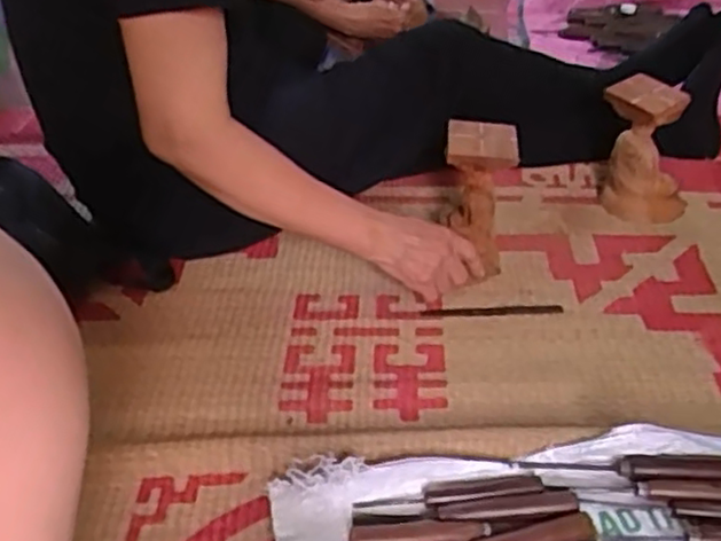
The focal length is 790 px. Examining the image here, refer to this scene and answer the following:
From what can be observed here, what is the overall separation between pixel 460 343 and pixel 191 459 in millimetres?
307

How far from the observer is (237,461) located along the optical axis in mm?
711

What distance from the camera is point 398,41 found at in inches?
39.53

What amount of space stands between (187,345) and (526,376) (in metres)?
0.360

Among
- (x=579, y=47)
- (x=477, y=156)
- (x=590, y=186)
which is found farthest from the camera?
(x=579, y=47)

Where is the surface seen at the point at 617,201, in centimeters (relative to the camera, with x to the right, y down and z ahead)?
(35.1, -9.5, 106.5)

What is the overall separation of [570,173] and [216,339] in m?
0.580

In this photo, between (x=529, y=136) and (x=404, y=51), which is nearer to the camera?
(x=404, y=51)

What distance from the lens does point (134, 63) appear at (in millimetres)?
706

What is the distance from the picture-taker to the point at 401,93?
3.406 feet

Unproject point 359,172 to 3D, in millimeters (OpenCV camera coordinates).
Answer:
(-1, -132, 1060)

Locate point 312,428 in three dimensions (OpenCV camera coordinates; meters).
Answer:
(-0.045, 0.148, 0.743)

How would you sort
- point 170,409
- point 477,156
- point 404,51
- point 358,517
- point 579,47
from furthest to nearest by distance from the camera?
point 579,47
point 404,51
point 477,156
point 170,409
point 358,517

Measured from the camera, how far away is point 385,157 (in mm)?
1072

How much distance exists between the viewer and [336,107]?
0.996 m

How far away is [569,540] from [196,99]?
49.4 centimetres

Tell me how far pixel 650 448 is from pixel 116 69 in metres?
0.629

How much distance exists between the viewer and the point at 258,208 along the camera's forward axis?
0.781 metres

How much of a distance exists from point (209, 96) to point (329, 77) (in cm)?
28.8

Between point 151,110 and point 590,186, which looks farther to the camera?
point 590,186

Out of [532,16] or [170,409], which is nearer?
[170,409]

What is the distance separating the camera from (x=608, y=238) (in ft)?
3.308

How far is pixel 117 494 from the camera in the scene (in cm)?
69.8
